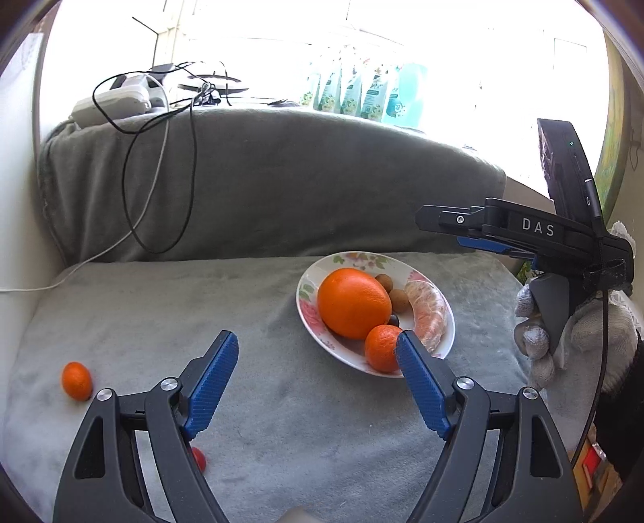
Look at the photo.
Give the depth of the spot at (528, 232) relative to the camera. 3.8 inches.
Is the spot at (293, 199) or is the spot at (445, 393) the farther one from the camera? I'd go with the spot at (293, 199).
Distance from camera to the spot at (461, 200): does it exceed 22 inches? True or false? False.
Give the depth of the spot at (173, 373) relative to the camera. The camera is 7.2 inches from the spot at (173, 373).
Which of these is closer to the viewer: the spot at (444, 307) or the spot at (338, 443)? The spot at (338, 443) is closest.
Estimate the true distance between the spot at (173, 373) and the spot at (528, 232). I'd say 11.2 inches.
